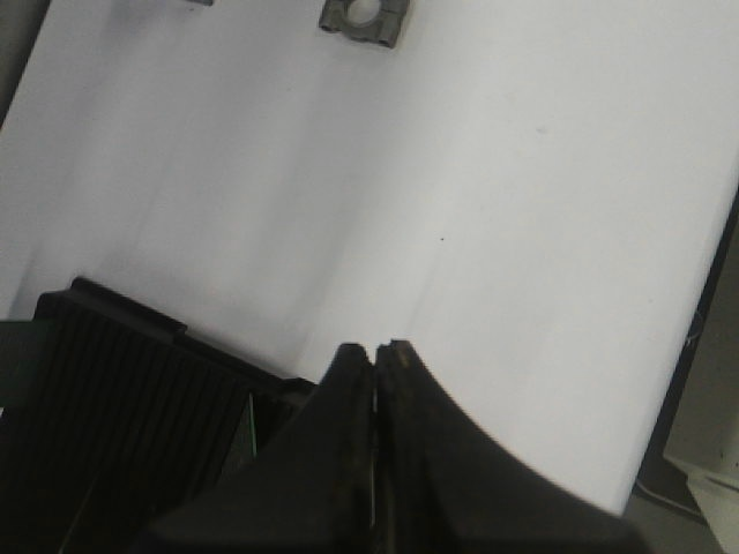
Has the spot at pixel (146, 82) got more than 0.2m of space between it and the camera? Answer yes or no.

Yes.

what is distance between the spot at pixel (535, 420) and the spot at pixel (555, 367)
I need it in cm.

3.3cm.

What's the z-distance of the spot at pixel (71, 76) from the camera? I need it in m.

0.421m.

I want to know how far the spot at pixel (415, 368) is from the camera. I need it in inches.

4.2in.

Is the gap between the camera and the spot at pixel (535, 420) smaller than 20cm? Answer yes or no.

No.

